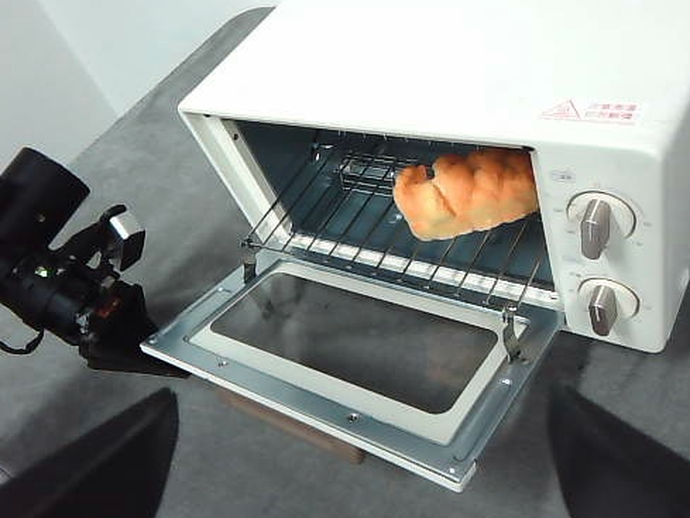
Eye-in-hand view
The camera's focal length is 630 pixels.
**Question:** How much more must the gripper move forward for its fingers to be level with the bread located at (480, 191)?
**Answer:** 31.6 centimetres

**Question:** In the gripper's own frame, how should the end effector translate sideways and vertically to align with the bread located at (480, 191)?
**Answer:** 8.1 centimetres to the right; 4.5 centimetres down

